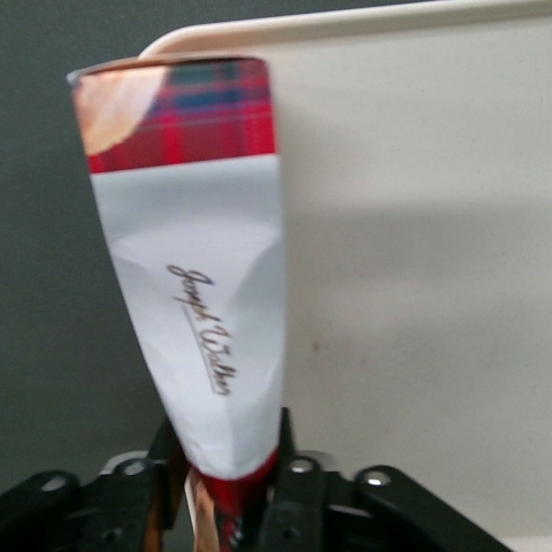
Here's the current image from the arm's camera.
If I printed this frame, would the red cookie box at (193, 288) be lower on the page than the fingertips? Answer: No.
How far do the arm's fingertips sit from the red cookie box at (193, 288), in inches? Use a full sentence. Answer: The distance from the fingertips to the red cookie box at (193, 288) is 3.2 in.
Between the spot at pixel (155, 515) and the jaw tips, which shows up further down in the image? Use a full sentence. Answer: The spot at pixel (155, 515) is further down in the image.
